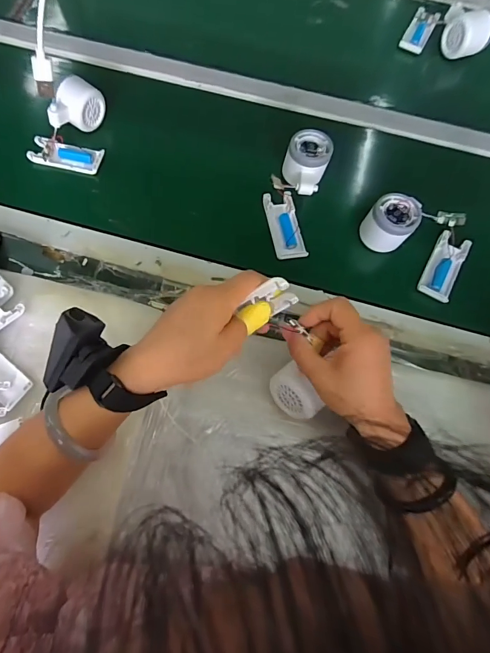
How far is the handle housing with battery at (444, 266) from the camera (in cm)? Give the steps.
Edges: (451, 230), (425, 294)
Physical size ≈ 9.3 cm
Size in pixels = √((451 - 425)² + (294 - 230)²) = 69 px
Focal length ≈ 370 px
Depth = focal length × physical size / size in pixels = 370 × 9.3 / 69 = 49.9 cm
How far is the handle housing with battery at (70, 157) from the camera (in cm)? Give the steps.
Edges: (27, 151), (100, 166)
Physical size ≈ 10.8 cm
Size in pixels = √((100 - 27)² + (166 - 151)²) = 75 px
Depth = focal length × physical size / size in pixels = 370 × 10.8 / 75 = 53.3 cm
